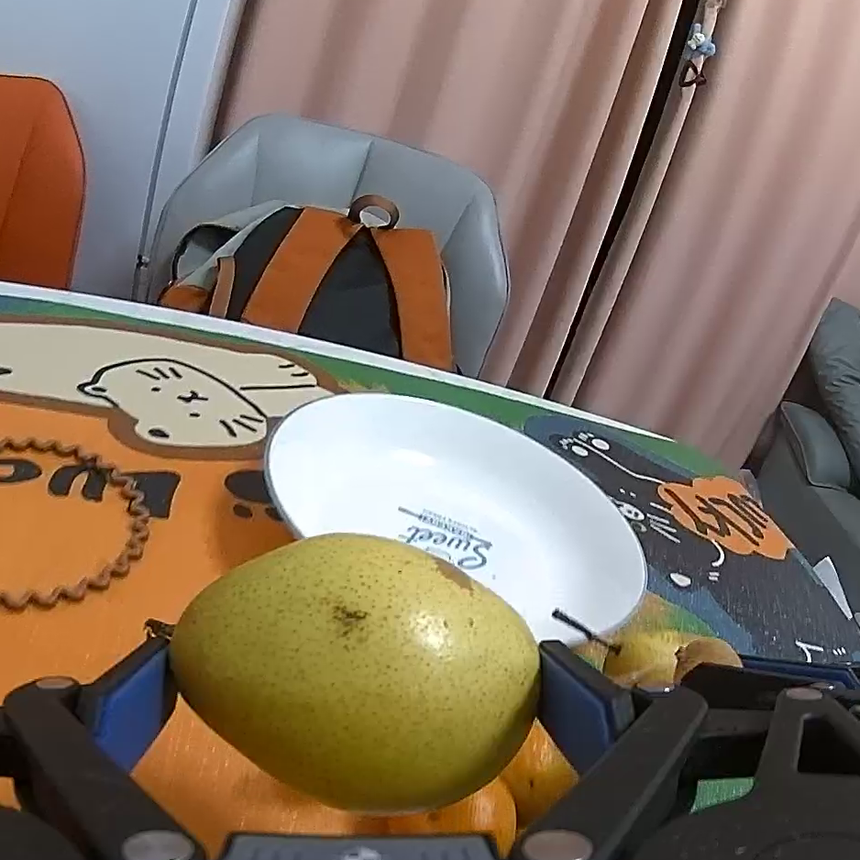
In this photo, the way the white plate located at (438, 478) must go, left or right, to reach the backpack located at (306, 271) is left.
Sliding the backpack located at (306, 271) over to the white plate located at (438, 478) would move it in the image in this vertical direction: down.
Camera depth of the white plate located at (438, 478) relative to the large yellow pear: farther.
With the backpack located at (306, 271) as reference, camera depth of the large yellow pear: closer.
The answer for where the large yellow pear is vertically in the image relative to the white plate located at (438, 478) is down.
